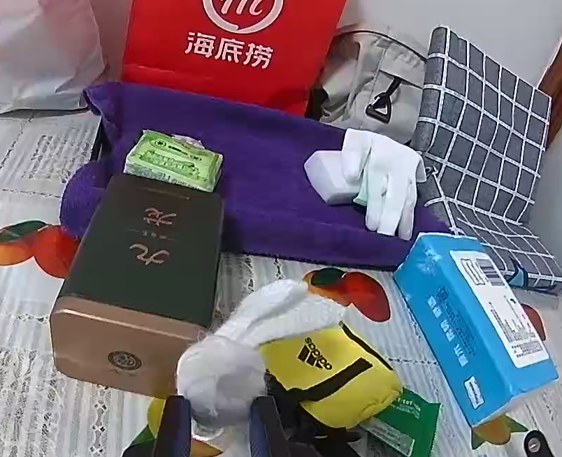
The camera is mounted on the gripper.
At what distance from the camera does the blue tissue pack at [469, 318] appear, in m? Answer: About 0.302 m.
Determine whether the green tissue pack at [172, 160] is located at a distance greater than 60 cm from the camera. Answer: Nope.
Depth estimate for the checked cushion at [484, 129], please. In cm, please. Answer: About 51.9 cm.
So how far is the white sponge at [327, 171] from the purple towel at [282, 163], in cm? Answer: About 6.3 cm.
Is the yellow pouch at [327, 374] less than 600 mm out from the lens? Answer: Yep.
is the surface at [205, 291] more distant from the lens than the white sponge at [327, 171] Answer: Nope.
